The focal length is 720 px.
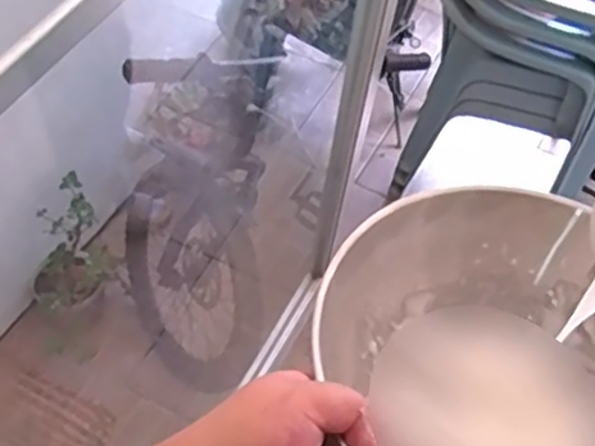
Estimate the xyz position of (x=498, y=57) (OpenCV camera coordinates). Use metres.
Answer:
(0.416, -0.345, 1.534)

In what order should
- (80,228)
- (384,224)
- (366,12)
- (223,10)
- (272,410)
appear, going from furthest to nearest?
(223,10)
(80,228)
(366,12)
(384,224)
(272,410)

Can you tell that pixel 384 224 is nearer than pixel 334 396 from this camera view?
No

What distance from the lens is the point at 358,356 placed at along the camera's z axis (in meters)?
0.457

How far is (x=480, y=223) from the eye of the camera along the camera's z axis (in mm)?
478

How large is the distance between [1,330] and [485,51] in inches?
47.61

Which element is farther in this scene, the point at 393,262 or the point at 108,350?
the point at 108,350

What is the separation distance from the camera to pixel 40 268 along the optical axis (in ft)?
5.070

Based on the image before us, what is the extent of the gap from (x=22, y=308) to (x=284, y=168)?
81.7 centimetres

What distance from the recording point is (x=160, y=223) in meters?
1.745

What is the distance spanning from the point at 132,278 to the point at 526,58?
3.215 ft

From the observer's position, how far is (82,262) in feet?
4.830

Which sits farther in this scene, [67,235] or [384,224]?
[67,235]

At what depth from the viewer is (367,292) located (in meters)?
0.466

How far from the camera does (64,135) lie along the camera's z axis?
4.608 ft

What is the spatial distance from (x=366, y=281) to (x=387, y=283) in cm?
2.4

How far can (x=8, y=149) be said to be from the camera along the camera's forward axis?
1.296 m

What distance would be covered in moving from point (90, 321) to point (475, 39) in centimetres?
102.1

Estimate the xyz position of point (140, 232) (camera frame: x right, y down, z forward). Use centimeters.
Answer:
(-37.4, 2.3, 168.8)

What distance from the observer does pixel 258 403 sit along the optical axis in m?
0.333

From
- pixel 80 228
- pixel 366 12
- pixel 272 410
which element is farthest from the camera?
pixel 80 228

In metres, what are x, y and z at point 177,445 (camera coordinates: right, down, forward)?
(-0.055, 0.103, 0.327)

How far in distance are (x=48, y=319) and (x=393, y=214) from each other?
1.273 meters
